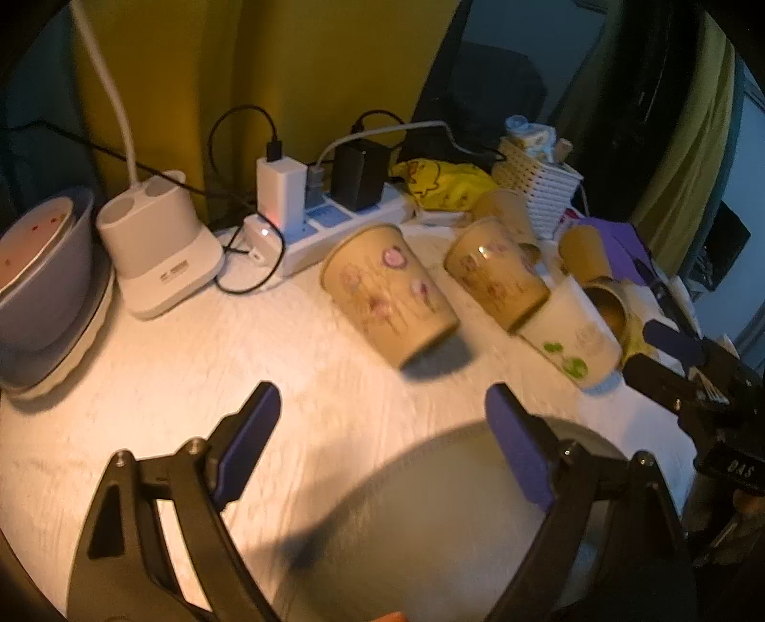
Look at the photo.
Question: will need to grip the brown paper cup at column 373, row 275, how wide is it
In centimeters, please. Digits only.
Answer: 5.9

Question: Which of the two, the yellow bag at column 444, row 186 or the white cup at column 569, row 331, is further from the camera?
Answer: yellow bag

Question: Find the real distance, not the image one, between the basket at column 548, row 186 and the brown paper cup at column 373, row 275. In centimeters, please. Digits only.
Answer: 29.2

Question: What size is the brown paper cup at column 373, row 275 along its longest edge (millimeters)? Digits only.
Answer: 87

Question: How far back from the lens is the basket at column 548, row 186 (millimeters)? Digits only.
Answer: 310

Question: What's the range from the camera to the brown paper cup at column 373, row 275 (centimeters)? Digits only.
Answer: 18.0

